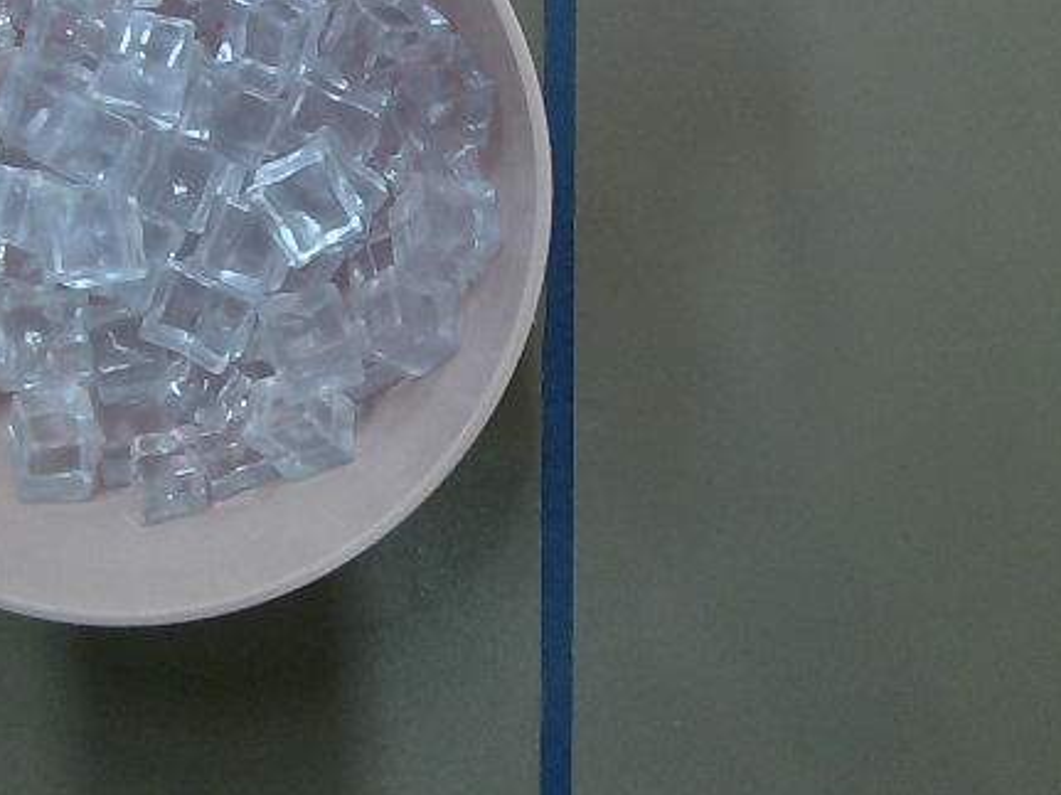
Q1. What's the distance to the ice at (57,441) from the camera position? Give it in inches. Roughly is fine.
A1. About 12 inches.

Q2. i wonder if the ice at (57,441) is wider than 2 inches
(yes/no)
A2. No

